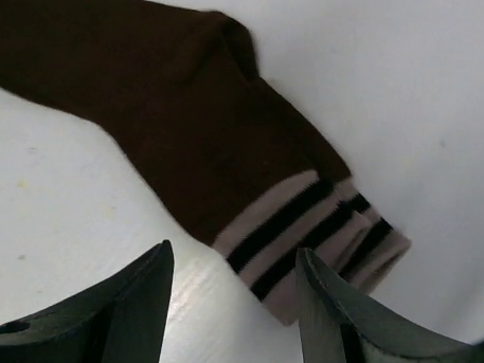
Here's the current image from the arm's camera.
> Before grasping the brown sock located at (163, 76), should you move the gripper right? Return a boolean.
False
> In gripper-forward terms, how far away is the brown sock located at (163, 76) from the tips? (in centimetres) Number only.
12.9
